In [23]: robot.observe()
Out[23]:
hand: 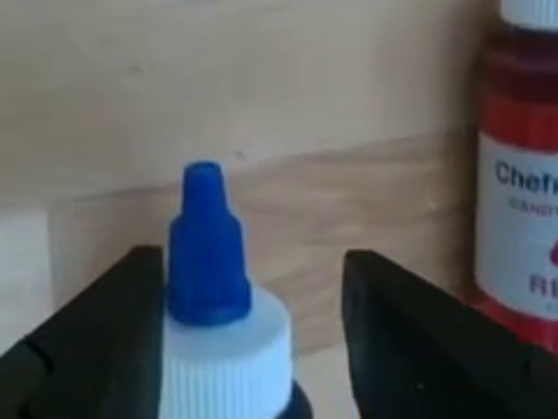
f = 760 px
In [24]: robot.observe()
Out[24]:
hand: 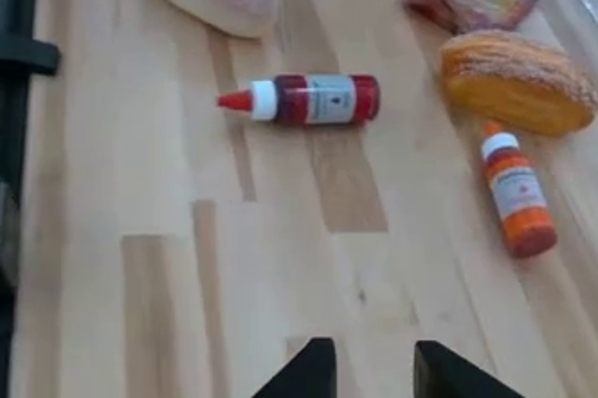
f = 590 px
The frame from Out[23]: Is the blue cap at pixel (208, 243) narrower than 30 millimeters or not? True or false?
true
